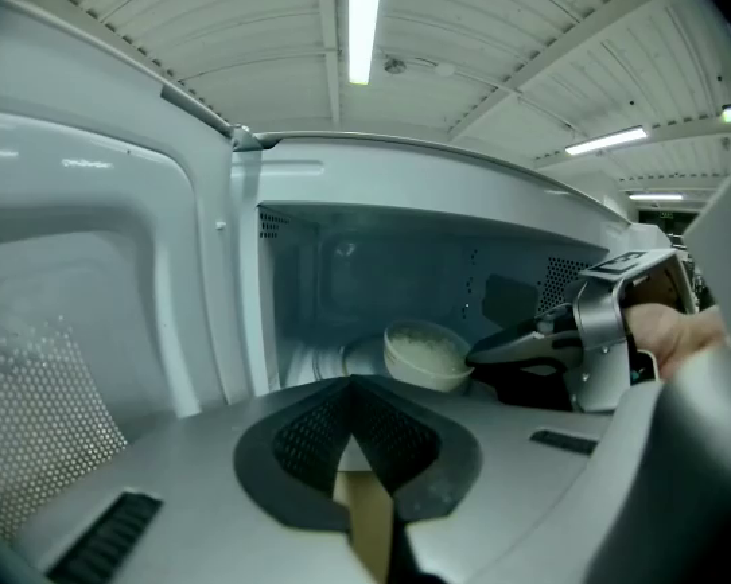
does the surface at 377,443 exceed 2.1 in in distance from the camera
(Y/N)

Y

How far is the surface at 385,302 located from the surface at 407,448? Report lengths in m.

0.312 m

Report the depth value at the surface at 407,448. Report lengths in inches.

2.7 in

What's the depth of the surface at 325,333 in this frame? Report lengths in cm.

31.8 cm

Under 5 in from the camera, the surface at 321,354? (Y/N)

N

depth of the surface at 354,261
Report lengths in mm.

353 mm

